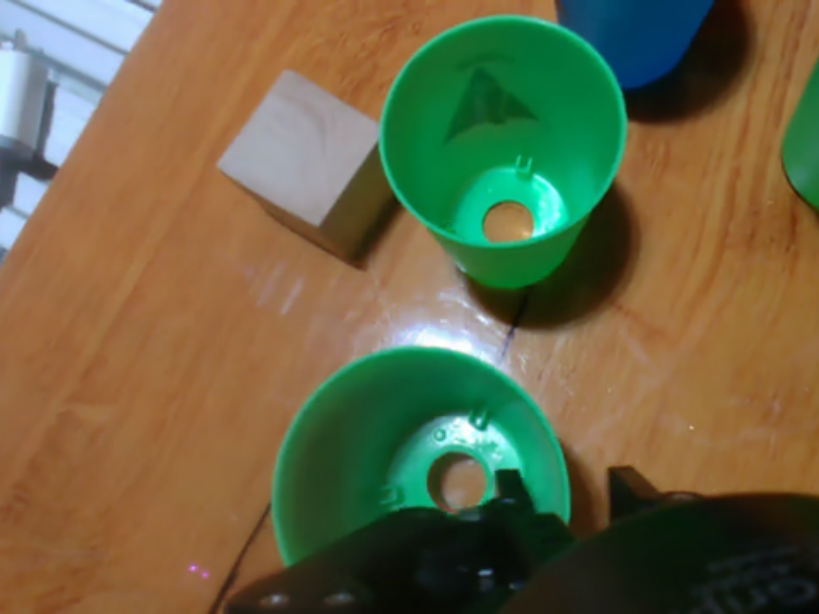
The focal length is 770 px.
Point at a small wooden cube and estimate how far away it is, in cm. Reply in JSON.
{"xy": [302, 161], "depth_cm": 29.0}
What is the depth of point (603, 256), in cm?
32.0
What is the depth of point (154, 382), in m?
0.335
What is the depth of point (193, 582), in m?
0.316
